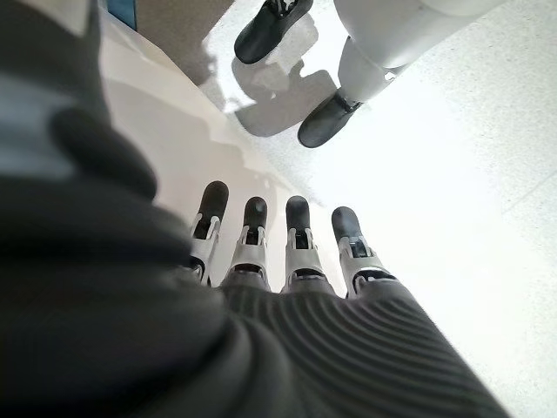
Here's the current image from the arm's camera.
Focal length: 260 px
the point at (505, 279) depth estimate: 48 centimeters
depth to the point at (476, 42): 46 centimeters
camera-to-point at (472, 338) distance: 50 centimeters
sensor-to-point at (353, 189) distance: 52 centimeters
the point at (312, 84) depth value: 51 centimeters
camera depth of the point at (334, 125): 49 centimeters
